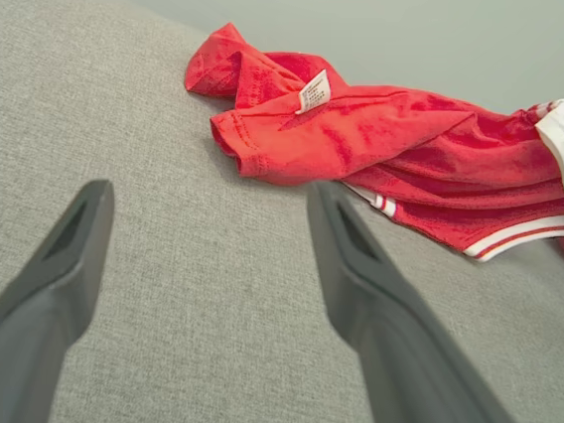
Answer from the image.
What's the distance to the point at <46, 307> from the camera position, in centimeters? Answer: The distance between the lens and the point at <46, 307> is 7.0 centimeters.
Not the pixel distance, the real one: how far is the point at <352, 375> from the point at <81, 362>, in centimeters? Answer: From the point at <352, 375> to the point at <81, 362> it is 13.5 centimeters.
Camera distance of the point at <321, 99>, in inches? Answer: In this image, the depth of the point at <321, 99> is roughly 12.6 inches.
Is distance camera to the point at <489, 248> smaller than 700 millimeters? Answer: yes
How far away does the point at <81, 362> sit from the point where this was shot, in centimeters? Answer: The point at <81, 362> lies at roughly 19.0 centimeters from the camera.
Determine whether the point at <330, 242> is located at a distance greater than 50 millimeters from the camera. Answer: yes
